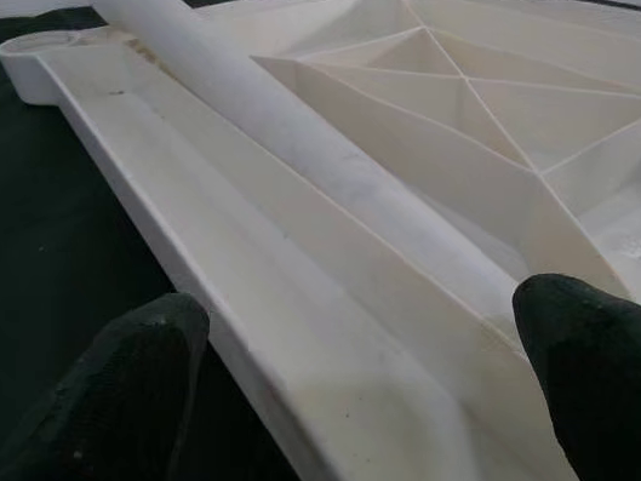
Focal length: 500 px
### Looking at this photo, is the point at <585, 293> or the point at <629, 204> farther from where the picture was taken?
point at <629, 204>

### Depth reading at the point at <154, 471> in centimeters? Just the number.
7.4

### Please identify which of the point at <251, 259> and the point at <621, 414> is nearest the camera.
point at <621, 414>

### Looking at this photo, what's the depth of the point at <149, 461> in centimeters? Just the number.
7.2

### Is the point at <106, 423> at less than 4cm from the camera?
nope

